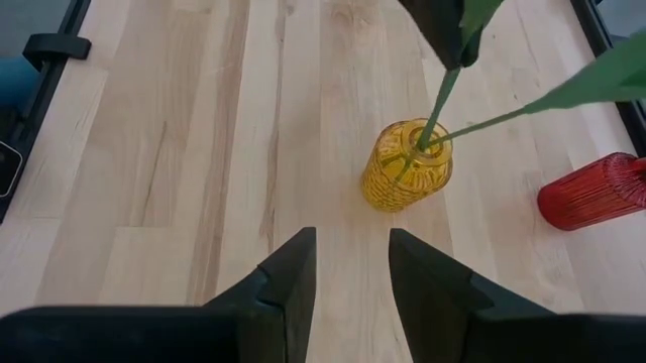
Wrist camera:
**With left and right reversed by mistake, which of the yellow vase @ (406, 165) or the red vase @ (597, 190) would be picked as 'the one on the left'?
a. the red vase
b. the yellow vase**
a. the red vase

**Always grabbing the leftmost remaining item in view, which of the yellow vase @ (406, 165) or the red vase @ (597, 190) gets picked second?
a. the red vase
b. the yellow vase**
a. the red vase

